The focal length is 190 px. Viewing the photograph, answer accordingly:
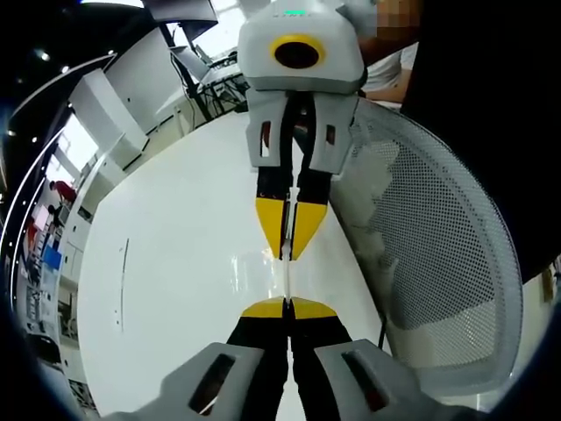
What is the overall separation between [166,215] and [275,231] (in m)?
0.42

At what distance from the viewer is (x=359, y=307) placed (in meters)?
0.21

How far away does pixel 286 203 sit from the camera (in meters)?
0.13

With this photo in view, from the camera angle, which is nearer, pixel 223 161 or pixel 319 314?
pixel 319 314

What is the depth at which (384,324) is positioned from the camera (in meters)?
0.21

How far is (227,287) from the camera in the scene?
28.0 centimetres

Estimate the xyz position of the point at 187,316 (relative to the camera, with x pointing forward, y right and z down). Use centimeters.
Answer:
(26.4, -17.9, 19.1)

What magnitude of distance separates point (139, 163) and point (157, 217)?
3.57 meters

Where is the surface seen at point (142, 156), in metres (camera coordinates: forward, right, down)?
(2.921, -3.008, -1.160)

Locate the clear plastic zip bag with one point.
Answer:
(287, 281)

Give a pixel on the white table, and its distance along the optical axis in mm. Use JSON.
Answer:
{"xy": [175, 263], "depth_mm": 332}

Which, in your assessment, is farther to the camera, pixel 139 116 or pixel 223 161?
pixel 139 116

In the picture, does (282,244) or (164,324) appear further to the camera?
(164,324)

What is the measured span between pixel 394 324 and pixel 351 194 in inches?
8.90

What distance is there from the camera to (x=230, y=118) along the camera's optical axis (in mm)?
623

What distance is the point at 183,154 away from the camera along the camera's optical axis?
1.889ft

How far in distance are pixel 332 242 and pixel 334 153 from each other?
0.19m

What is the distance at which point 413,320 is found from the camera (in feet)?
0.59

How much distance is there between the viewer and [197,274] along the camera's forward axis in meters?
0.31
